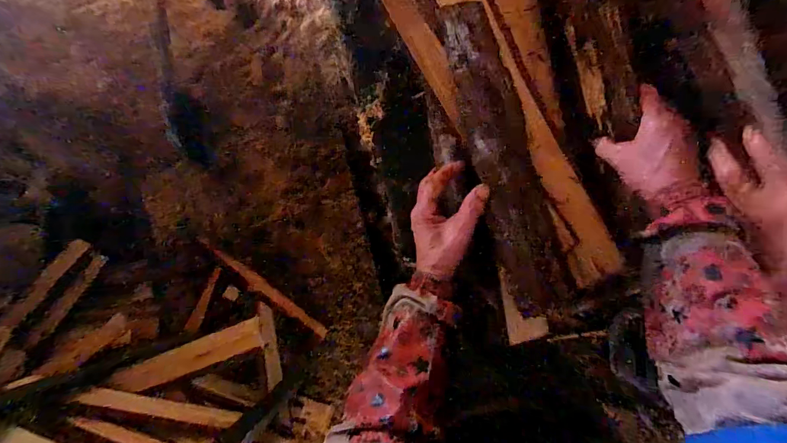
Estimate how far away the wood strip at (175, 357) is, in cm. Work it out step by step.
Edge pixels: (111, 388), (260, 331)
True size ≈ 43.4 cm
Size in pixels = √((260 − 111)² + (388 − 331)²) = 160 px
Focal length ≈ 390 px
Distance = focal length × true size ÷ size in pixels = 390 × 43.4 ÷ 160 = 105.8 cm
